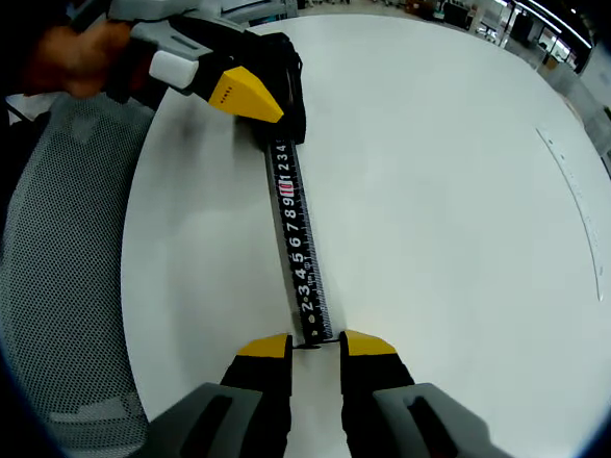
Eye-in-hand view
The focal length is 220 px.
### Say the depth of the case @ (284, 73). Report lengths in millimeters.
Roughly 122 mm from the viewpoint.

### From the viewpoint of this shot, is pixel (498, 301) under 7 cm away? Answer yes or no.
no

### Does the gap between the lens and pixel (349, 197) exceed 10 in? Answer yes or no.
no

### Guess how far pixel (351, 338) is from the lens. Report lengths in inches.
Around 3.7 in.

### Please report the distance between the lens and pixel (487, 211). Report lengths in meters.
0.140 m or so.

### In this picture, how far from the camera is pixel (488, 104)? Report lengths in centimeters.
Around 18.9 cm.

